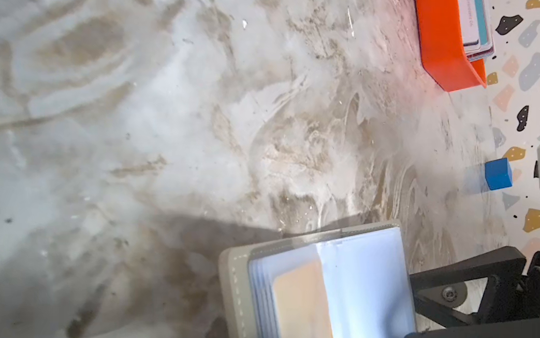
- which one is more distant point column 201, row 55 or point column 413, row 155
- Point column 413, row 155
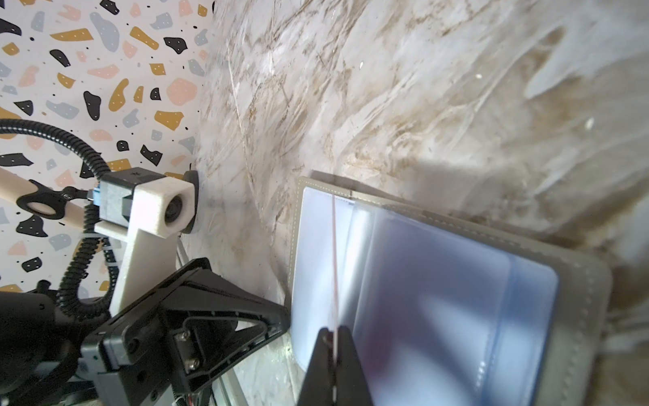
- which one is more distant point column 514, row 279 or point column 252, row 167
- Point column 252, row 167
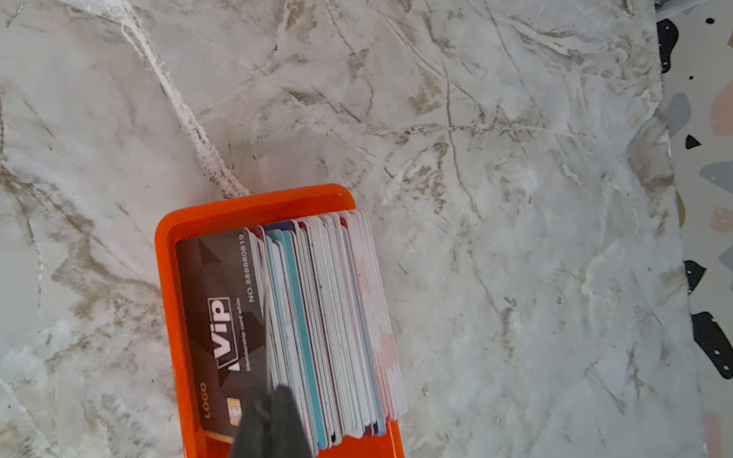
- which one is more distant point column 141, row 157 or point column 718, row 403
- Point column 718, row 403
